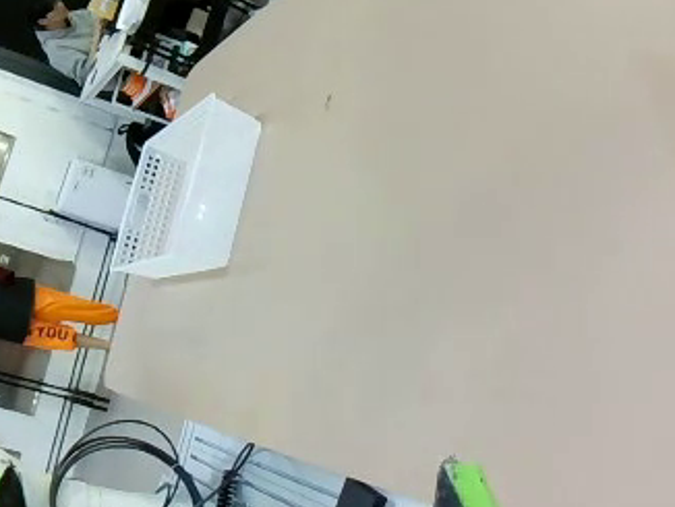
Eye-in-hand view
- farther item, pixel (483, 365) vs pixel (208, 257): pixel (208, 257)
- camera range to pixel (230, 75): 43.4in
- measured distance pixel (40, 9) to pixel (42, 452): 107.4in
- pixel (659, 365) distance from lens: 14.1in
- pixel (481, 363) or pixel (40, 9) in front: pixel (481, 363)
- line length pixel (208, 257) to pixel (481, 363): 19.4in
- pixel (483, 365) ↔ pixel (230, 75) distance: 29.9in
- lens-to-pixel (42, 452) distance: 159.4in
